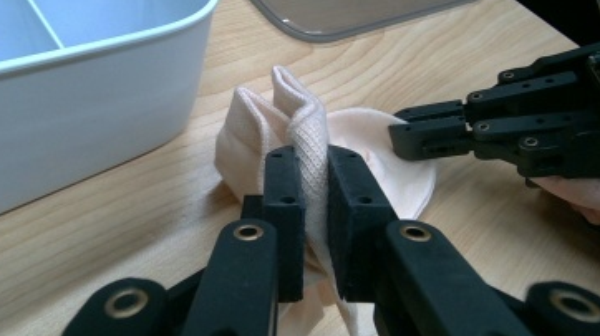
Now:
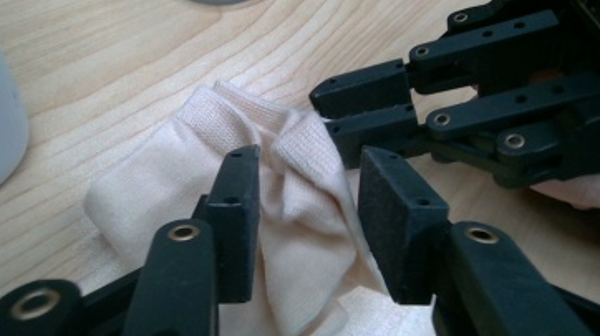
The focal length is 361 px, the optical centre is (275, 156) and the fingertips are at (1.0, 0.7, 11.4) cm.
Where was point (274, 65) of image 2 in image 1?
[350, 91]
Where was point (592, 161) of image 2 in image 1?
[587, 165]
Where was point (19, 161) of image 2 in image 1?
[184, 125]
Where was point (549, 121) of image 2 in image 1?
[556, 133]
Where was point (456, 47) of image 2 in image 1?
[503, 94]
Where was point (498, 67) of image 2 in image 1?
[532, 109]
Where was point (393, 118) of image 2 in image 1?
[449, 124]
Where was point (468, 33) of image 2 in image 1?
[512, 85]
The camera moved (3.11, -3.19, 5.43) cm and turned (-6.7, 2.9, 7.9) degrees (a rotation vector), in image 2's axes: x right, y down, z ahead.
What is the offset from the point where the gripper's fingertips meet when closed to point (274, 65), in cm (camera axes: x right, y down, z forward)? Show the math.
Same point in image 1: (350, 91)
Lens distortion: small
Corrected for the turn = (350, 91) rotated by (6.7, -2.9, -7.9) degrees = (320, 38)
Parallax in x = 320 - 274 = 46 px
Pixels from centre = 320 - 275 = 45 px
Depth = (focal length × move right - pixels from centre × move ahead) / parallax = (361 × 3.11 - 45 × 5.43) / 46 = (1122.71 - 244.35) / 46 = 878.36 / 46 = 19.1 cm
Right of the camera = (x - centre x) × depth / focal length = (274 - 275) × 19.1 / 361 = -0.1 cm
Down from the camera = (y - centre y) × depth / focal length = (65 - 156) × 19.1 / 361 = -4.8 cm
Offset = (right, down, depth) - fingertips = (-0.1, -4.8, 19.1) - (1.0, 0.7, 11.4) = (-1.1, -5.5, 7.7) cm
If I closed now, would that point be between the fingertips? no
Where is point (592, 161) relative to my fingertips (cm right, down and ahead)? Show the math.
Same point in image 1: (587, 165)
Lens distortion: small
Corrected for the turn = (587, 165) rotated by (6.7, -2.9, -7.9) degrees = (555, 83)
Parallax in y = 83 - 161 = -78 px
Pixels from centre = 83 - 156 = -73 px
Depth = (focal length × move down - pixels from centre × move ahead) / parallax = (361 × (-3.19) - (-73) × 5.43) / (-78) = (-1151.59 - (-396.39)) / (-78) = -755.2 / (-78) = 9.7 cm
Right of the camera = (x - centre x) × depth / focal length = (592 - 275) × 9.7 / 361 = 8.5 cm
Down from the camera = (y - centre y) × depth / focal length = (161 - 156) × 9.7 / 361 = 0.1 cm
Offset = (right, down, depth) - fingertips = (8.5, 0.1, 9.7) - (1.0, 0.7, 11.4) = (7.5, -0.6, -1.7) cm
If I closed now, would that point be between the fingertips? no
